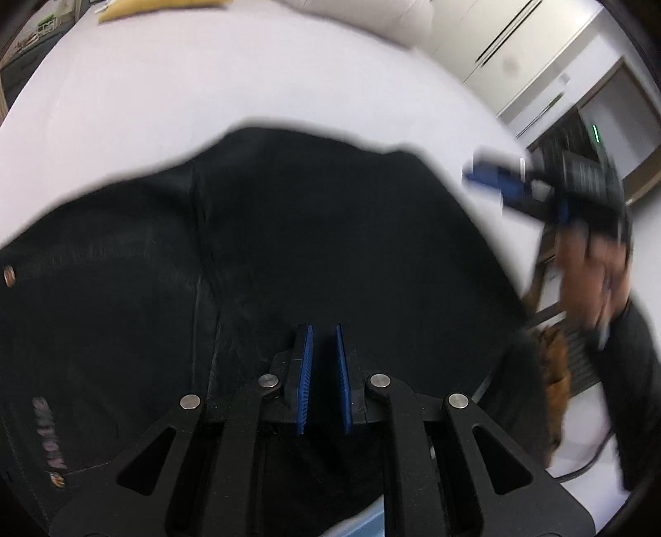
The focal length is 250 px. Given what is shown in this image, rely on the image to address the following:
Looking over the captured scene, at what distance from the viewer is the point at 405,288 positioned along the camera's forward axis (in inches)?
6.77

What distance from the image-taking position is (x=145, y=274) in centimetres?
12.9

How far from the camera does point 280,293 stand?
5.89 inches

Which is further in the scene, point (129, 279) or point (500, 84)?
point (500, 84)

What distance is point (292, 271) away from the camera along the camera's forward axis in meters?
0.157

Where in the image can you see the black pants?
(256,256)

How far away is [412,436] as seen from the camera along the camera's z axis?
5.5cm

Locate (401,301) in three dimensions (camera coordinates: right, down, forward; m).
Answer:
(0.051, 0.021, 0.168)

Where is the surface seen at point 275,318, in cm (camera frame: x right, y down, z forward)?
(-2.8, 2.7, 14.2)

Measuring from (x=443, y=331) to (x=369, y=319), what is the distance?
57mm

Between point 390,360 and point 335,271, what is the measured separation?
67mm

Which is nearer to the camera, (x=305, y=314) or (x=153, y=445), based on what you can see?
(x=153, y=445)

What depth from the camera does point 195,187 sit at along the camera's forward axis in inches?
5.94

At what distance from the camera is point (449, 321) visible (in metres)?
0.170

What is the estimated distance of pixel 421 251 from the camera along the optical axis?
0.185 meters

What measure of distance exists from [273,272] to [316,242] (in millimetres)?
35

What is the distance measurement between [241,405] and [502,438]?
0.267 ft

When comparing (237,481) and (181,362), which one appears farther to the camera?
(181,362)
